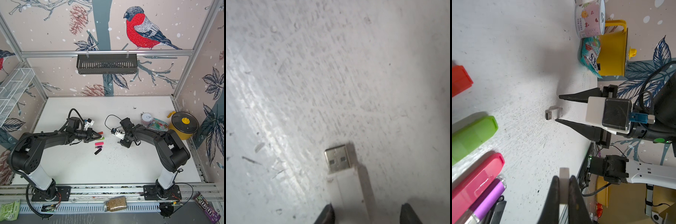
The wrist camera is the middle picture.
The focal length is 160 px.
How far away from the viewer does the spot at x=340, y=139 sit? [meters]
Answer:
About 0.09 m.
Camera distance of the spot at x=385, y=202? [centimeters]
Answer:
About 9 cm.
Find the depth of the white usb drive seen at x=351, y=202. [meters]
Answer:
About 0.09 m.
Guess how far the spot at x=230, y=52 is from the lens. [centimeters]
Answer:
About 10 cm.
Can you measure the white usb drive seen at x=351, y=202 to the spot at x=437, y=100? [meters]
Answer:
About 0.07 m.
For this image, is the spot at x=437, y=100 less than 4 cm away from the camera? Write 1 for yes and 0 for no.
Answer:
0
